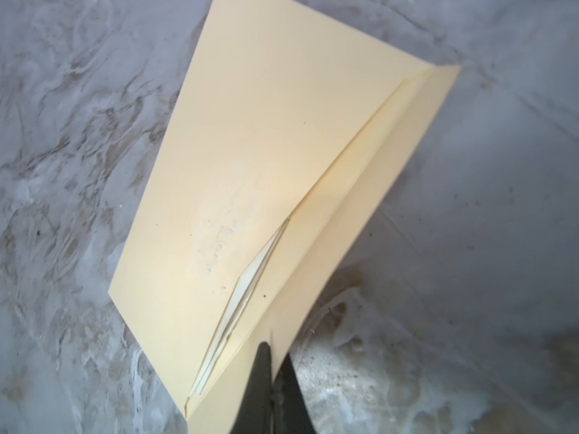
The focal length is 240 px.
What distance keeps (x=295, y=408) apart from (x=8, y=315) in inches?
13.80

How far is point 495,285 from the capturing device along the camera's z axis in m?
0.111

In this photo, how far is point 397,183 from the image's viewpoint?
4.93 inches

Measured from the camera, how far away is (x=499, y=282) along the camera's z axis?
110 millimetres

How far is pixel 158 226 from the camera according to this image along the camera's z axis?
175 mm

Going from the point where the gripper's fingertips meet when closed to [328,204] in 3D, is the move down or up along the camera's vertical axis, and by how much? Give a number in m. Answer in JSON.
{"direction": "up", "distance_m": 0.056}

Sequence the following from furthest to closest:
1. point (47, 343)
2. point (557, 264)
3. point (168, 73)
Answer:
point (47, 343) > point (168, 73) > point (557, 264)

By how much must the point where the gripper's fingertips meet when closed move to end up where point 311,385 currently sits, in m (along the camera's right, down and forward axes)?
(0.019, 0.035, 0.038)

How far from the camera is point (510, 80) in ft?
0.372

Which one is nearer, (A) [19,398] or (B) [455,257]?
(B) [455,257]

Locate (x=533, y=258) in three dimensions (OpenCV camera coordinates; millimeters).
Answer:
(99, 16, 107)

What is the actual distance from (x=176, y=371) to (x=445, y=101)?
21.5 centimetres

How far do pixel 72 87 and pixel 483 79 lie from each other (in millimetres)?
326

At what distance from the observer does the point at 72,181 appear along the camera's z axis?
0.213m

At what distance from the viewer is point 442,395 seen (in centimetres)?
11.4

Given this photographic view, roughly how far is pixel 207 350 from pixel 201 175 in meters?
0.107

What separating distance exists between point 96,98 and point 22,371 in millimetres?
260

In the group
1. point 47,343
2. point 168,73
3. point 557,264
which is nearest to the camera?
point 557,264

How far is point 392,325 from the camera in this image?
0.122 metres

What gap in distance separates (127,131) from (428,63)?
214 millimetres

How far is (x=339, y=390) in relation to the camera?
127mm

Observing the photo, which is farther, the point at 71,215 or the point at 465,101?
the point at 71,215

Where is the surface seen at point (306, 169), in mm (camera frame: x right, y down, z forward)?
(9, -25, 138)

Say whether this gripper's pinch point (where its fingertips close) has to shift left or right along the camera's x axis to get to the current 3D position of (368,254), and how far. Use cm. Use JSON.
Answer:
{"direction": "right", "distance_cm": 4.8}

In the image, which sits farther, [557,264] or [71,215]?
[71,215]

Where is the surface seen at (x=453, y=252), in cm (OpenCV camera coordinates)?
(7.3, 1.5, 11.6)

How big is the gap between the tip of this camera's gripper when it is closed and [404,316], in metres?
0.067
